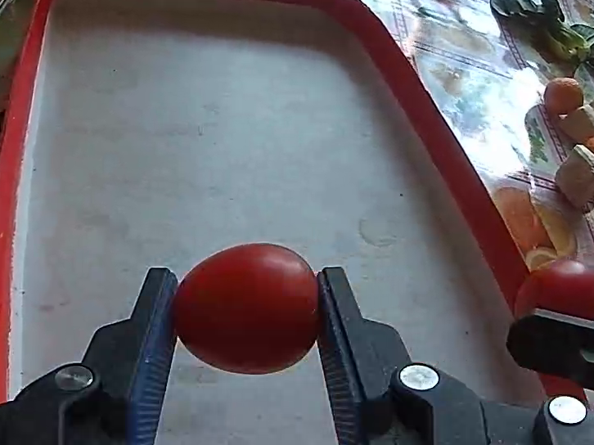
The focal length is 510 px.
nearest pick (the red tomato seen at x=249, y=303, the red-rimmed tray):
The red tomato
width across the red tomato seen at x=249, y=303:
3.3 centimetres
